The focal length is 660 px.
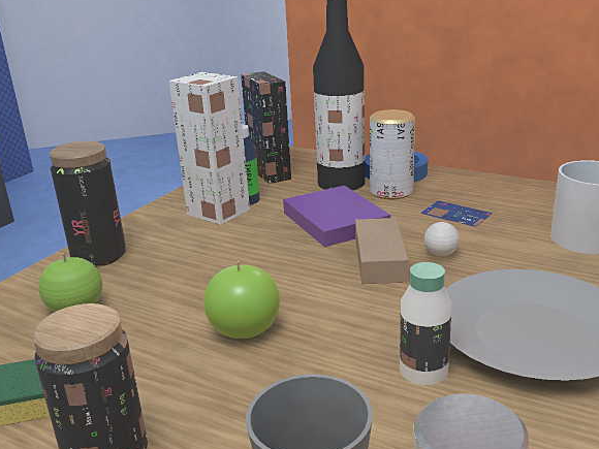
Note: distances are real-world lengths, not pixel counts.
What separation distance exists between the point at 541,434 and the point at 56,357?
378 mm

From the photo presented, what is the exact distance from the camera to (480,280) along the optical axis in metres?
0.717

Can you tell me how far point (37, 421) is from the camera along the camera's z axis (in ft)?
1.896

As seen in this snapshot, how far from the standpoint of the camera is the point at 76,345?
0.458 m

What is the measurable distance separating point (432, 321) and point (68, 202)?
1.524ft

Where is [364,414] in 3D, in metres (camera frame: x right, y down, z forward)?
(0.042, 0.124, 0.428)

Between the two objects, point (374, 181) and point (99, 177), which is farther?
point (374, 181)

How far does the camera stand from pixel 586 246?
2.609ft

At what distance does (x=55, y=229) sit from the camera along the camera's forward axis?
2.686 meters

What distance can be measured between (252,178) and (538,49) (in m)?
0.523

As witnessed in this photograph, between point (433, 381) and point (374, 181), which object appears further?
point (374, 181)

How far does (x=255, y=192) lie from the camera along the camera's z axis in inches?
39.03

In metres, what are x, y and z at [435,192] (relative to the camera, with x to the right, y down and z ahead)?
(0.208, -0.049, 1.002)

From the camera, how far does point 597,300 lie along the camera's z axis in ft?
2.202

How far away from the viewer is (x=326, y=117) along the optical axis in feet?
3.213

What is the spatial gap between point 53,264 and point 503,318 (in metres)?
0.480

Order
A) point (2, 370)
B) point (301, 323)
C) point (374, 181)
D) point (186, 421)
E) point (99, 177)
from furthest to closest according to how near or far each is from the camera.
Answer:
1. point (374, 181)
2. point (99, 177)
3. point (301, 323)
4. point (2, 370)
5. point (186, 421)
